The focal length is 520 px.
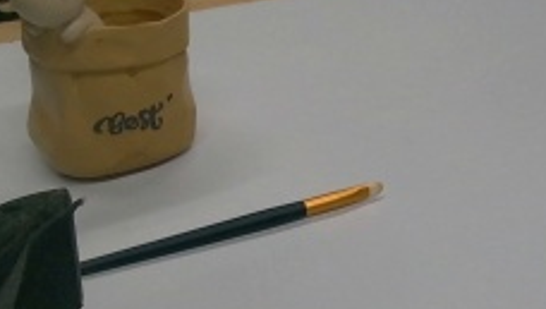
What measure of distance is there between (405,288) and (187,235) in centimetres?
12.7

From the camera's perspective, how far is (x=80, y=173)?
0.336 meters

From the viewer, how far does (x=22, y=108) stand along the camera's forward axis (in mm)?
426

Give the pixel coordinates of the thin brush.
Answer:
(231, 223)

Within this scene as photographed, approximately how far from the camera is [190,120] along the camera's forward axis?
36.5cm

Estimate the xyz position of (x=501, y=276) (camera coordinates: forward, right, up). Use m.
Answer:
(0.291, 0.129, -0.069)

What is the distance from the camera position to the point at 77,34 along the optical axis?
0.296m

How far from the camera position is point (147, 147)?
34.3 cm

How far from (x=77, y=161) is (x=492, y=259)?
262 mm

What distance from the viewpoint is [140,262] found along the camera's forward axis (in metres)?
0.292

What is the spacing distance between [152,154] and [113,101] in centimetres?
4.6

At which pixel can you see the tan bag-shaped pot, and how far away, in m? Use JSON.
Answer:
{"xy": [108, 77], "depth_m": 0.312}

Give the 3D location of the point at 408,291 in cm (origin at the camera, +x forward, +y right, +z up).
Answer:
(28.3, 7.4, -7.5)

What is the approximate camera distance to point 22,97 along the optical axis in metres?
0.441

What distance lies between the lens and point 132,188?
35.0cm
